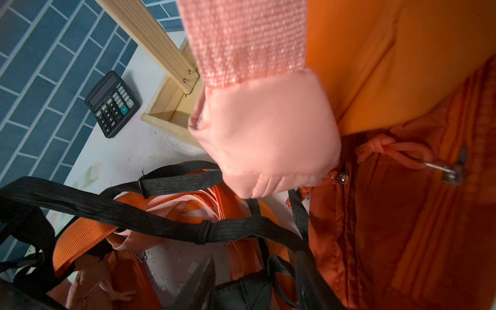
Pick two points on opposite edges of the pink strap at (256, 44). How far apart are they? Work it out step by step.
Physical size ≈ 3.3 cm
Endpoints: (189, 44), (305, 44)
Size in the image = 305 - 189 = 116 px
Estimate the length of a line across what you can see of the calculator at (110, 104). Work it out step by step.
Physical size ≈ 11.8 cm
Endpoints: (95, 117), (130, 89)
Size in the image = √((130 - 95)² + (117 - 89)²) = 45 px
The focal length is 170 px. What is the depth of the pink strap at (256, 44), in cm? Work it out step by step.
Distance = focal length × physical size / size in the image = 170 × 3.3 / 116 = 4.8 cm
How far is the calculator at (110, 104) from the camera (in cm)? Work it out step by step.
Distance = focal length × physical size / size in the image = 170 × 11.8 / 45 = 44.6 cm
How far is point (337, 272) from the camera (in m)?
0.137
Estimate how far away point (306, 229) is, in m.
0.186
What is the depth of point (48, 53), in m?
0.434
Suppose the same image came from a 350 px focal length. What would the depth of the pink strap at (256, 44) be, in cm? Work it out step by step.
Distance = focal length × physical size / size in the image = 350 × 3.3 / 116 = 10.0 cm
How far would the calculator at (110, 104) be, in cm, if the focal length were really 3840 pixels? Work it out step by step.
Distance = focal length × physical size / size in the image = 3840 × 11.8 / 45 = 1006.9 cm
